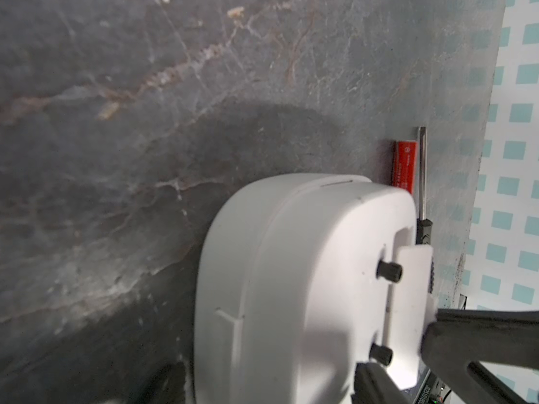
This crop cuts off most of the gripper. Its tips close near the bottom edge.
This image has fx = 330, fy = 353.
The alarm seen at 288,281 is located 0.04 meters from the end effector's fingertips.
